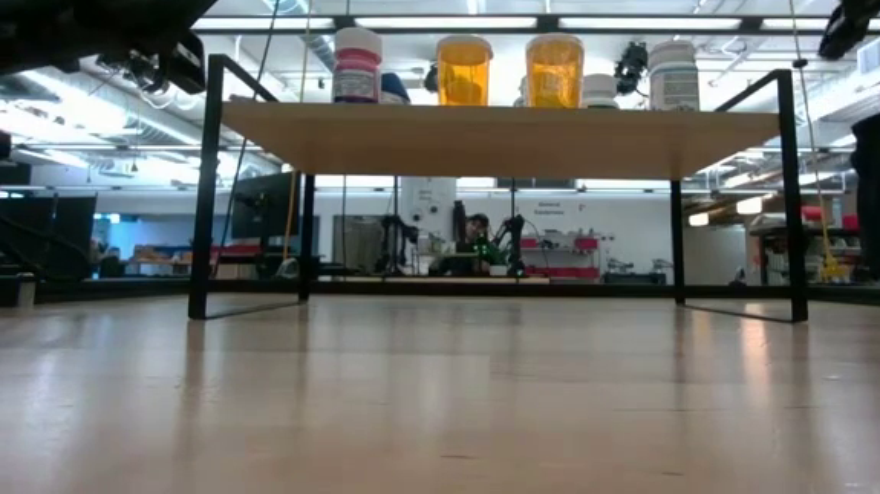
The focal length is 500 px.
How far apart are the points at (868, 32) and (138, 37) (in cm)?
59.7
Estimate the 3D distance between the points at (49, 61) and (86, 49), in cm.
3.2
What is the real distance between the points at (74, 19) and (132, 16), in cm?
3.6
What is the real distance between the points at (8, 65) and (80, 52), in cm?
5.2
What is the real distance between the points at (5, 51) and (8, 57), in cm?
0.6
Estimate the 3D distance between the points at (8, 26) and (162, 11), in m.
0.095
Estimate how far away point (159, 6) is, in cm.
35.5
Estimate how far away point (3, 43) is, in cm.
35.5
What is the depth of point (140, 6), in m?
0.348
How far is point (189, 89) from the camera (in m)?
0.438
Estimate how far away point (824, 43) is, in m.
0.452
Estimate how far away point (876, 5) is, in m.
0.411
